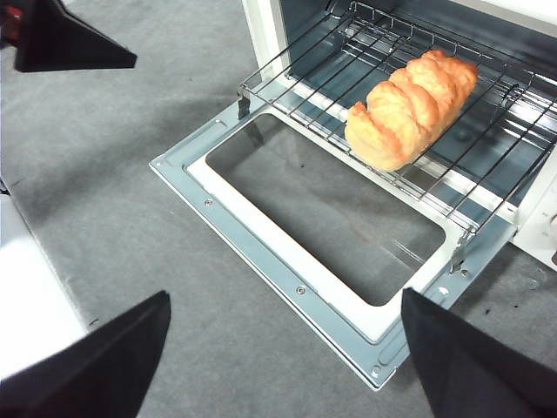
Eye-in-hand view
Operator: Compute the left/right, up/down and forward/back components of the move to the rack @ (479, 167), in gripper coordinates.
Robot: 17.5 centimeters to the right, 2.3 centimeters down and 24.2 centimeters forward
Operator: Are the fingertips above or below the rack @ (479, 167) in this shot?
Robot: Below
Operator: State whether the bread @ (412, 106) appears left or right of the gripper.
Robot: Right
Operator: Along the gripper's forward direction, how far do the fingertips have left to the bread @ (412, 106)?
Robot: 17.9 centimeters
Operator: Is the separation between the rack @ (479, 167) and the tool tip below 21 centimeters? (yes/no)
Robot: No
